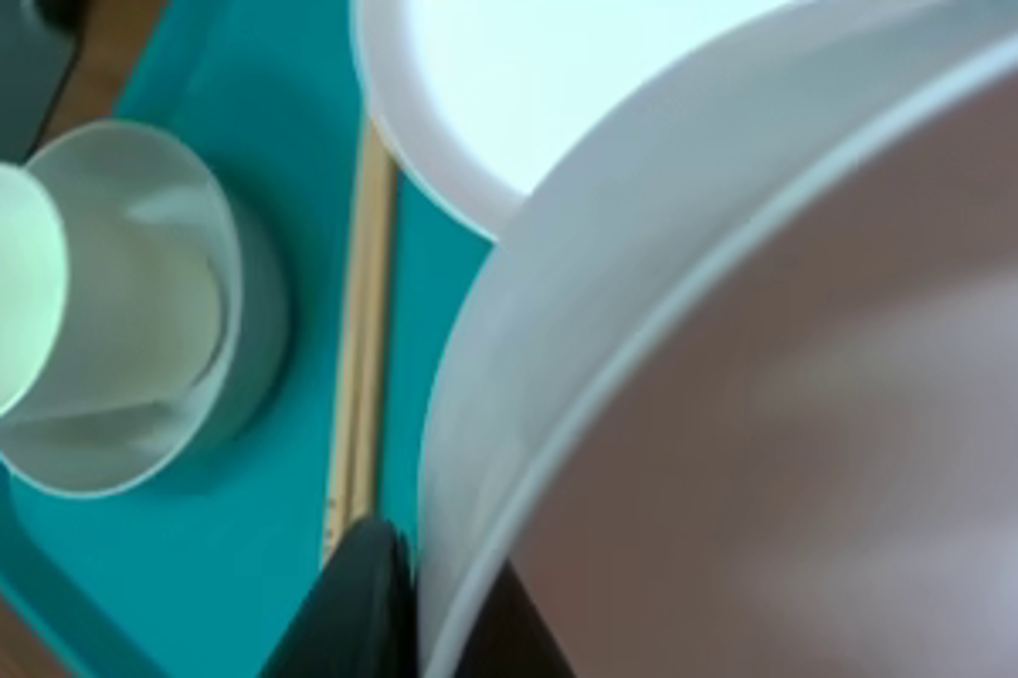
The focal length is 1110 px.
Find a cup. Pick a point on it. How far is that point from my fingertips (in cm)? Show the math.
Where the fingertips would meet: at (412, 583), depth ≈ 9.5 cm
Cup: at (52, 306), depth ≈ 30.3 cm
Forward = object depth − fingertip depth = 30.3 − 9.5 = 20.8 cm
Right of the fingertips ≈ -9.9 cm
Down from the fingertips ≈ 0.0 cm
Distance = √(forward² + right² + down²) = √(20.8² + (-9.9)² + 0.0²) = 23.0 cm
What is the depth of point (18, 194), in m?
0.316
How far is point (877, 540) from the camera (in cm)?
15.1
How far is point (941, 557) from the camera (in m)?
0.149
